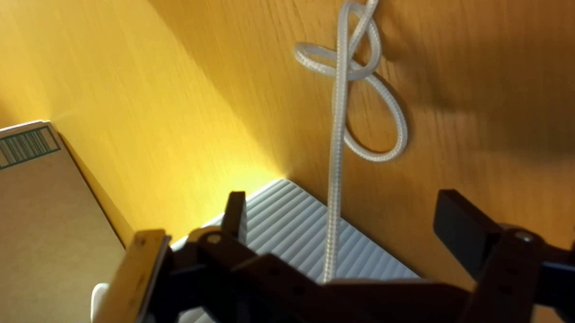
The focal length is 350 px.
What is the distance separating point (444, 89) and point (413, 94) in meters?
0.017

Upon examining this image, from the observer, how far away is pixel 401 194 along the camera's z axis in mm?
247

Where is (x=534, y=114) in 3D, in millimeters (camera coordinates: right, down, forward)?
(131, -25, 189)

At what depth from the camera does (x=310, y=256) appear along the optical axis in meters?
0.230

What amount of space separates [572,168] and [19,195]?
1.812 ft

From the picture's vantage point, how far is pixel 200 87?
315 mm

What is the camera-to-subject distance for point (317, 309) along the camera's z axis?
0.077 meters

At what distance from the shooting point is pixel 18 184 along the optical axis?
440 millimetres

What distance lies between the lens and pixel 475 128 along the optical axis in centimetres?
20.7

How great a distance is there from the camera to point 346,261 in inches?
9.52

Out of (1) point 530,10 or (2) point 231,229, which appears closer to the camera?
(2) point 231,229

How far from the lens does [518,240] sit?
0.106m

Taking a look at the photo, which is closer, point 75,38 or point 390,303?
point 390,303

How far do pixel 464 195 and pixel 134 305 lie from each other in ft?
0.672

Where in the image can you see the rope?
[336,159]

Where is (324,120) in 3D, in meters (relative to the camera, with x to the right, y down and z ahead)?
(0.027, -0.030, 0.259)

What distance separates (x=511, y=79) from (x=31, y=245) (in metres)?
0.527

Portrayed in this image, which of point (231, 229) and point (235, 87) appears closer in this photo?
point (231, 229)
